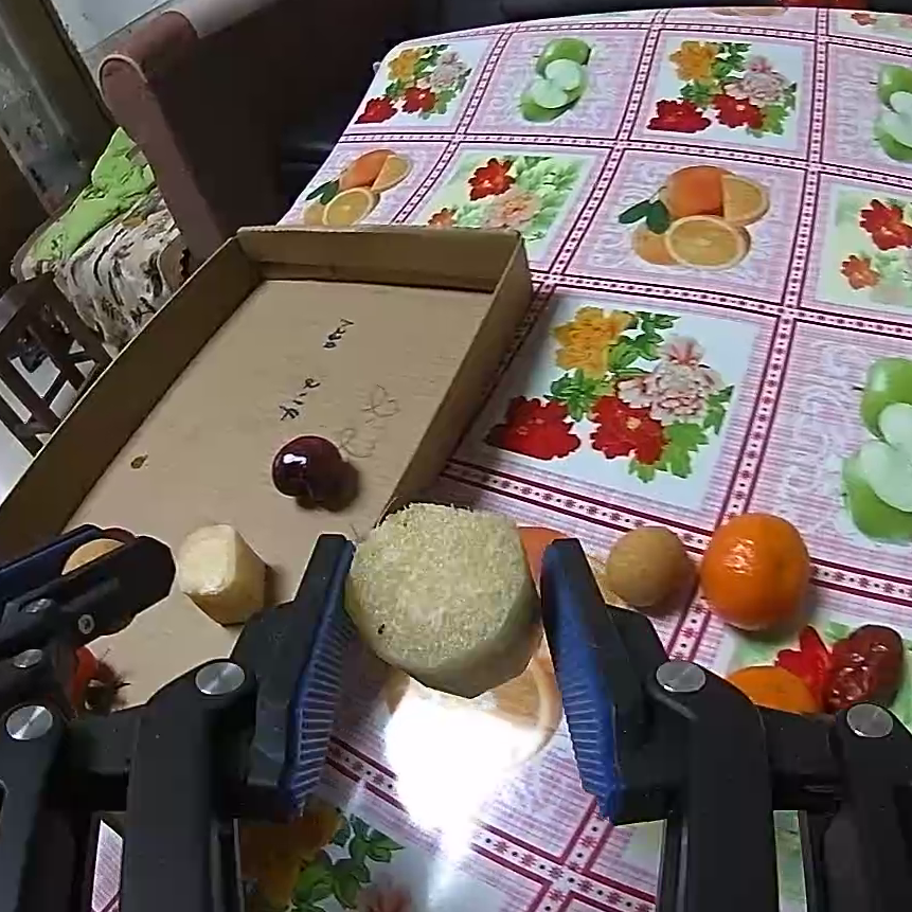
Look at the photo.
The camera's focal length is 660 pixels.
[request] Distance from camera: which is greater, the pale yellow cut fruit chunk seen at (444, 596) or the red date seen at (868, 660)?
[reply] red date
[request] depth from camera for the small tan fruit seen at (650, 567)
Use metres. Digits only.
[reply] 0.193
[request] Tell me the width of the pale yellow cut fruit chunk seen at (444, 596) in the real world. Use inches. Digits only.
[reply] 1.3
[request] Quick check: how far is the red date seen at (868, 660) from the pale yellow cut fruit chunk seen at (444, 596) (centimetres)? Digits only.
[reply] 13.5
